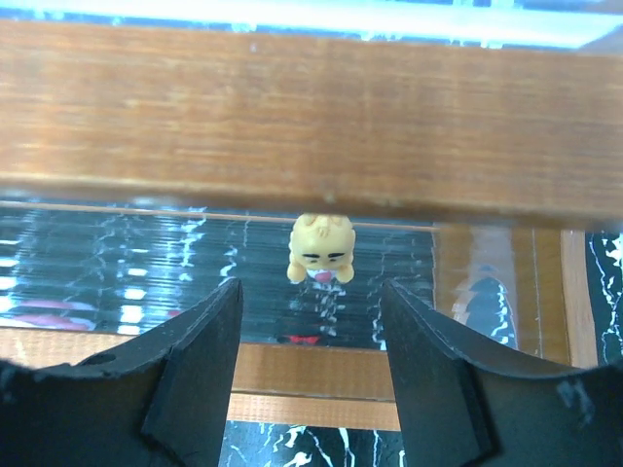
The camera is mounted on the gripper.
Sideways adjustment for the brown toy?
4 mm to the right

